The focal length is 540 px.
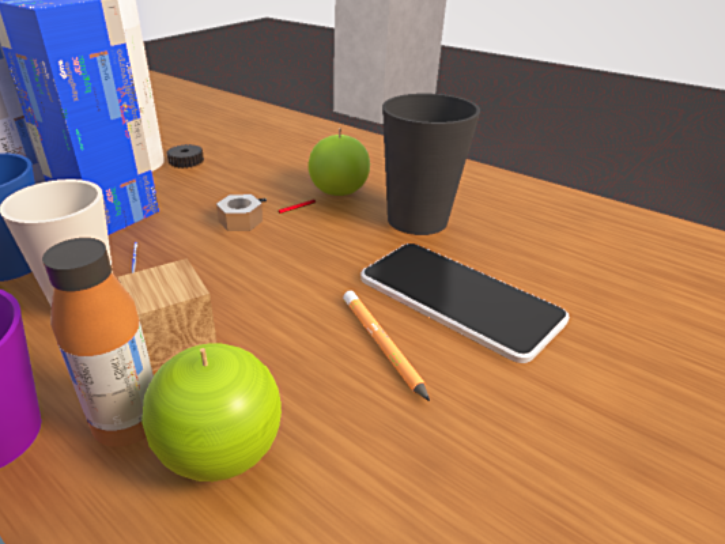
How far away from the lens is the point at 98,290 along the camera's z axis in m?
0.26

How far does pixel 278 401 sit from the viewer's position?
0.29 m

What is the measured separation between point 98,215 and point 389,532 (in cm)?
28.3

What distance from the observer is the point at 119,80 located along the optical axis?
1.534ft

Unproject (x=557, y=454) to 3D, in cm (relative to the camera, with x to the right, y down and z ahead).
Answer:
(11.2, 10.8, 32.4)

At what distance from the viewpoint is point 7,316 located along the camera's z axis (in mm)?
298

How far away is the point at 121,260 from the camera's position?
47.4 cm

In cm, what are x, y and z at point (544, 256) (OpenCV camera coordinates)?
(16.2, -1.3, 50.9)

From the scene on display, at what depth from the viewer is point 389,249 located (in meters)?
0.51

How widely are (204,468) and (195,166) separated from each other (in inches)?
18.38

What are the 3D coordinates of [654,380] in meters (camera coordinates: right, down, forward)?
(0.195, 0.074, 0.382)

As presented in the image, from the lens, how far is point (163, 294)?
1.157 ft

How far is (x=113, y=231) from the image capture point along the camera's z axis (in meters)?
0.51

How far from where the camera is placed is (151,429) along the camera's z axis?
26.3 centimetres
